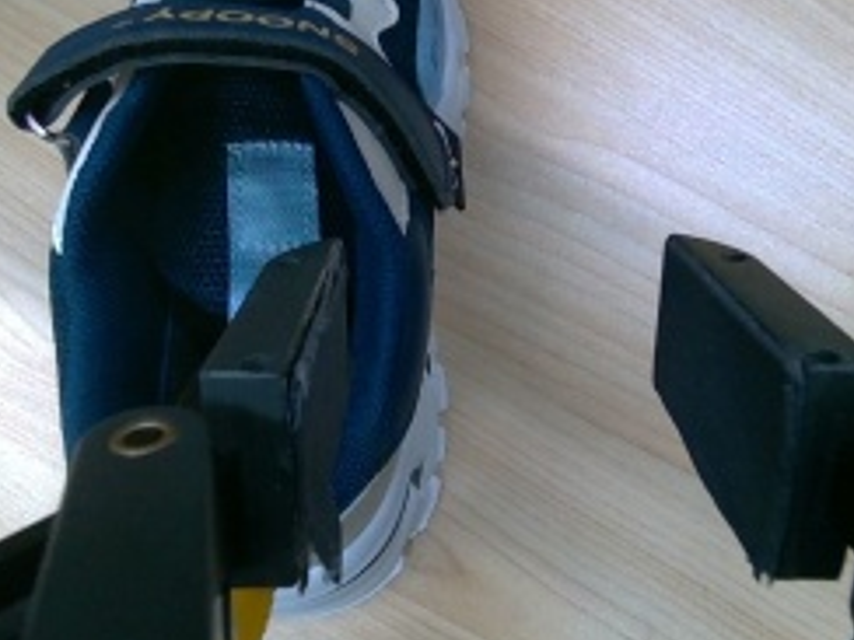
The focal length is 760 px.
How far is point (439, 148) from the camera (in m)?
0.161
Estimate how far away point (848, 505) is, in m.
0.074
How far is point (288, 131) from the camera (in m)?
0.178
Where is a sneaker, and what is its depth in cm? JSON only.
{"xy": [253, 99], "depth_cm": 17.9}
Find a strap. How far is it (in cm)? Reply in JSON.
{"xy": [148, 36], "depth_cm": 13.5}
